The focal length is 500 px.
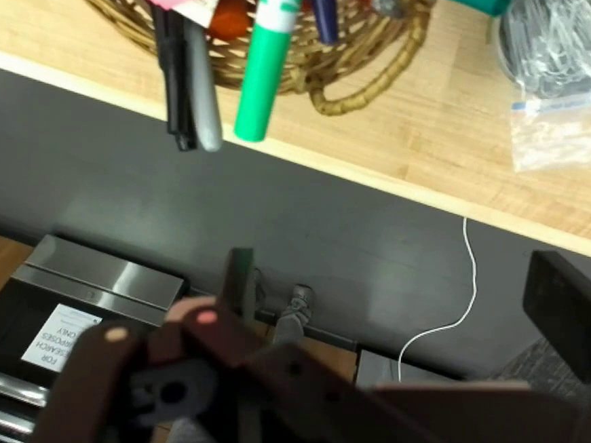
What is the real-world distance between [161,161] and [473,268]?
1266mm

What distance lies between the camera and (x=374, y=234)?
191.5 centimetres

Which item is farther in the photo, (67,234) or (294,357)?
(67,234)

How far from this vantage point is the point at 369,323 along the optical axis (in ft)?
7.845

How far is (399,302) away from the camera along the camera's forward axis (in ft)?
7.248

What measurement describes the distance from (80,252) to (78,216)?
220mm

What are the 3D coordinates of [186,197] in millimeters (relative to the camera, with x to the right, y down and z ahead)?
(-440, -100, 2023)

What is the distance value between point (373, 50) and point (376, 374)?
7.952 feet

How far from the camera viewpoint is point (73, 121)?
1.855 m

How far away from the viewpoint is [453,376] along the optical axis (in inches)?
99.83

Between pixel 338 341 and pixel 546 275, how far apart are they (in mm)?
2452

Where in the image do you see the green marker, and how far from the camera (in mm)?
[264, 78], 181 mm

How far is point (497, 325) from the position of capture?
2172mm

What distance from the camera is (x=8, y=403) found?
1960 millimetres

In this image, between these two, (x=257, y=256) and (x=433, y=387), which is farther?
(x=257, y=256)

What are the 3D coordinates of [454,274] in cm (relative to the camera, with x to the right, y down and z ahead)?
(63.1, 21.0, 197.6)

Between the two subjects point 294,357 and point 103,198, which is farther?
point 103,198

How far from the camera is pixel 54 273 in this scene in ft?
7.697
